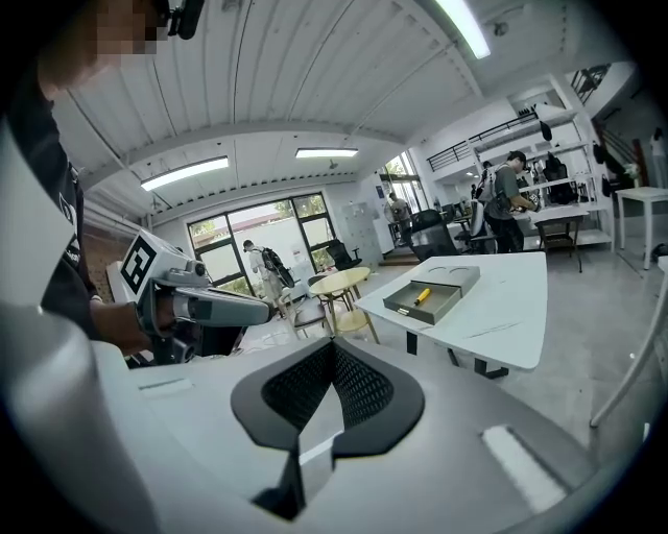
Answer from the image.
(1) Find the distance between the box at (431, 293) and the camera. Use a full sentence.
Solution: From where the picture was taken, the box at (431, 293) is about 0.57 meters away.
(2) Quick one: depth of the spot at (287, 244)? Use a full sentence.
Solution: The range from the camera to the spot at (287, 244) is 3.85 meters.
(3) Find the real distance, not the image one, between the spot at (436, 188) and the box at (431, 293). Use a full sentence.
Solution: The actual distance between the spot at (436, 188) and the box at (431, 293) is close to 8.28 meters.
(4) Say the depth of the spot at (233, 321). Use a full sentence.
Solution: Measured from the camera, the spot at (233, 321) is 0.14 meters away.
